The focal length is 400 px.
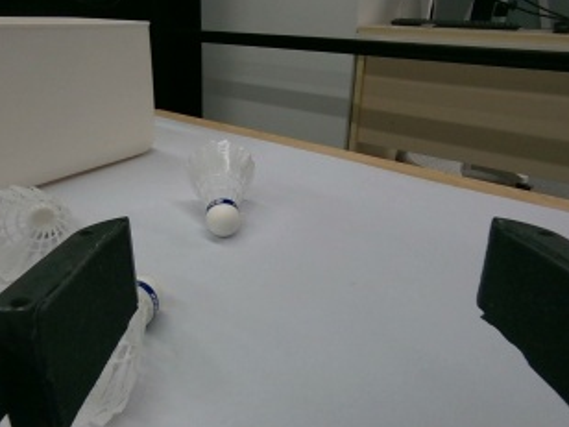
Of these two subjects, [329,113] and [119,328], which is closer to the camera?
[119,328]

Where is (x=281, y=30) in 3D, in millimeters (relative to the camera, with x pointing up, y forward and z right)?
(699, 1524, -12)

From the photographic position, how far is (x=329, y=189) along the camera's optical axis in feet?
1.34

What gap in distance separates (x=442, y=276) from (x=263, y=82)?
1.55 m

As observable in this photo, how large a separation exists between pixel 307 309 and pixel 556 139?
1343mm

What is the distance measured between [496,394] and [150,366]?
16.7cm

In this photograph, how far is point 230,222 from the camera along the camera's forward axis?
0.30m

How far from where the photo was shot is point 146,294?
214 mm

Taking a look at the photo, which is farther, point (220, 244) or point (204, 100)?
point (204, 100)

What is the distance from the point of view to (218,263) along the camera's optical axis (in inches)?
11.09

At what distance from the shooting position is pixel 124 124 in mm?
437

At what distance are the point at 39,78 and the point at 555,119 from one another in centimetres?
138.5

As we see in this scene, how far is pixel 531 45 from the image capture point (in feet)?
3.93

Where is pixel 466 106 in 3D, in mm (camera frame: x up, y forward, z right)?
(361, 1364, 610)

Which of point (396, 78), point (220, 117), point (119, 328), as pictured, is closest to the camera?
point (119, 328)

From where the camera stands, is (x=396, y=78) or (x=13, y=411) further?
(x=396, y=78)

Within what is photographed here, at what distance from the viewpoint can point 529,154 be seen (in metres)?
1.32

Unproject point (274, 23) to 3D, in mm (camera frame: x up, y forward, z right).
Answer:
(730, 1527, -41)

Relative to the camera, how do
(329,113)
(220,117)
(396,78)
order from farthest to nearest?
(220,117) → (329,113) → (396,78)

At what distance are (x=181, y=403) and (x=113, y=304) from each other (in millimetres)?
117

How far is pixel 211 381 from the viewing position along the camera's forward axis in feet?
0.63

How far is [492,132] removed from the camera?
1352 millimetres

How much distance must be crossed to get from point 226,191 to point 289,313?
12.3 centimetres
